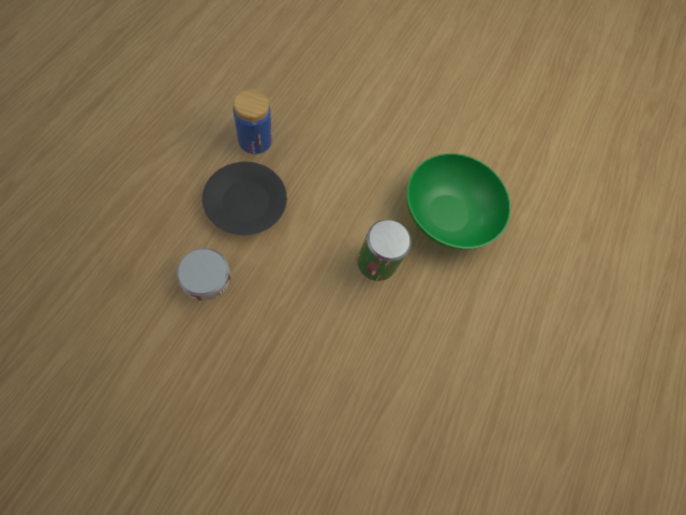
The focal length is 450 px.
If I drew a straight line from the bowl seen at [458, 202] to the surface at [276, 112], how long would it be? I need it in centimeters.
41.3 cm
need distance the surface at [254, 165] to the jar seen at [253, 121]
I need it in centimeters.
8.9 cm
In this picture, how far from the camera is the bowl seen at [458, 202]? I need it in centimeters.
88.4 cm
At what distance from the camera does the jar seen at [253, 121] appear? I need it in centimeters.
78.2 cm
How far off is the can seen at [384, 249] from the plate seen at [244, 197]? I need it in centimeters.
29.3 cm
